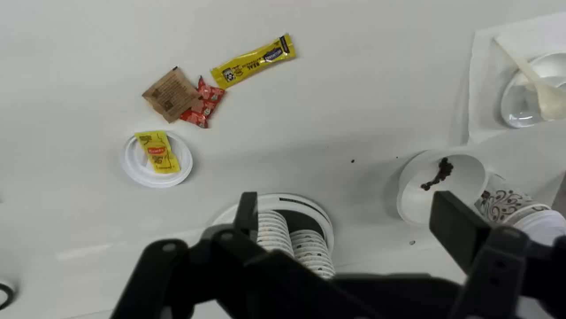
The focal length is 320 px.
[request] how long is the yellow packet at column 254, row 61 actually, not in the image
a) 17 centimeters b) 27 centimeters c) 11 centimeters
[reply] c)
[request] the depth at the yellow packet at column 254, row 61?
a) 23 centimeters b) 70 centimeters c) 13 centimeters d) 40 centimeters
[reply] d)
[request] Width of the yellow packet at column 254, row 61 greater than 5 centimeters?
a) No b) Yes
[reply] a)
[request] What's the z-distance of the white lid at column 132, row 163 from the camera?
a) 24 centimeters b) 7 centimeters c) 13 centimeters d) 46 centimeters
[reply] d)
